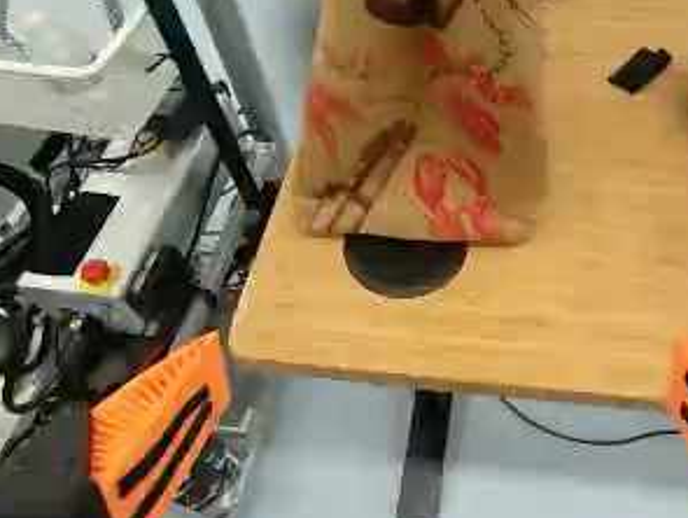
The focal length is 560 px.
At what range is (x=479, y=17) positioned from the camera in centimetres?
30.7

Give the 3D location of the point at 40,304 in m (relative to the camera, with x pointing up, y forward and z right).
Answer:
(-0.052, 0.736, -0.350)

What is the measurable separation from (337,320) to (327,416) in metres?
0.739

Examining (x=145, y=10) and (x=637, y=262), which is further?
(x=145, y=10)

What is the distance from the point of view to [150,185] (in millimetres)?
783

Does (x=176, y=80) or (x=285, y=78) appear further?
(x=285, y=78)

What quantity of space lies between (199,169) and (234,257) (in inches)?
5.29

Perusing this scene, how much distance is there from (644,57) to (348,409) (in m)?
0.818

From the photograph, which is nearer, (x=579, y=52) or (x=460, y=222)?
(x=460, y=222)

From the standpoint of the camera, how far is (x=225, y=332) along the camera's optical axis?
836mm

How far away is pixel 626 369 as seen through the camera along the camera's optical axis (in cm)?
33.9

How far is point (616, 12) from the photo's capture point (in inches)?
21.25

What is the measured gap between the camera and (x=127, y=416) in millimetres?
154

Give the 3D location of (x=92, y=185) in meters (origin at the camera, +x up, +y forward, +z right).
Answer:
(0.097, 0.793, -0.319)

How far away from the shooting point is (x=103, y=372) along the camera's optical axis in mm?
792

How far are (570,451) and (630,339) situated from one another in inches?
28.03

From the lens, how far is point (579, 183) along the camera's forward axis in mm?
426
